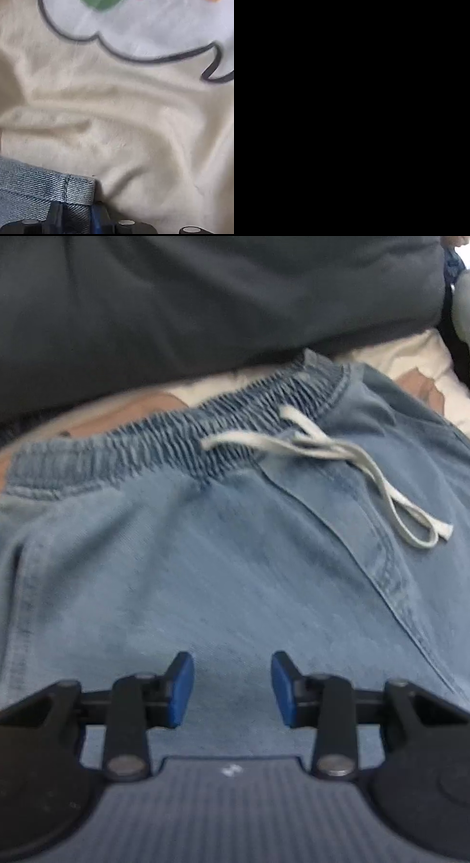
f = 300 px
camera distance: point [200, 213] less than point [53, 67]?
Yes
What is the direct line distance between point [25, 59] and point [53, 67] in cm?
About 2.0 centimetres
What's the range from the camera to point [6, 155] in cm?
About 16.6 centimetres
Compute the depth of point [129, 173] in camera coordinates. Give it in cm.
About 15.2 centimetres
